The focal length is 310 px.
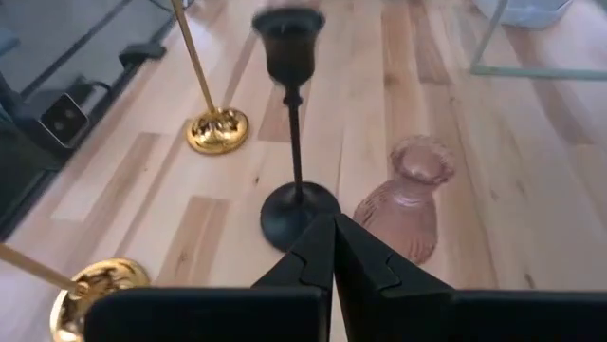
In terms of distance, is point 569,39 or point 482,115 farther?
point 569,39

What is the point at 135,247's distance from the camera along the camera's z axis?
249mm

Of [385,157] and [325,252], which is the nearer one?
[325,252]

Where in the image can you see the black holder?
(295, 142)

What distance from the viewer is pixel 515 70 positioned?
14.98 inches

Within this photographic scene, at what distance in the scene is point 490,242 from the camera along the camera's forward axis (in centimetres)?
24.5

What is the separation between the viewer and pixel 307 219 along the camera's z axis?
0.825 ft

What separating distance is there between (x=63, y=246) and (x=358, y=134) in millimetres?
283

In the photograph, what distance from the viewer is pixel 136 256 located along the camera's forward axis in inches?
9.61

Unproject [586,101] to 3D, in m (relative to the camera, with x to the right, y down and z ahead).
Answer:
(0.317, -0.083, 0.345)

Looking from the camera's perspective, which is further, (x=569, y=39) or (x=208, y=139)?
(x=569, y=39)

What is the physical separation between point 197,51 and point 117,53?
0.112 metres

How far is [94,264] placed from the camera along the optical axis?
9.10 inches

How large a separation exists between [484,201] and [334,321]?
0.167 m

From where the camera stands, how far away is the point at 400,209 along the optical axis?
215 mm

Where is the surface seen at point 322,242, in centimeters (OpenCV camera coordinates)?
(0.5, 1.7, 7.9)

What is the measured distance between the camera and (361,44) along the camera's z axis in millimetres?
426

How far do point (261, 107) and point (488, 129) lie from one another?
245 mm
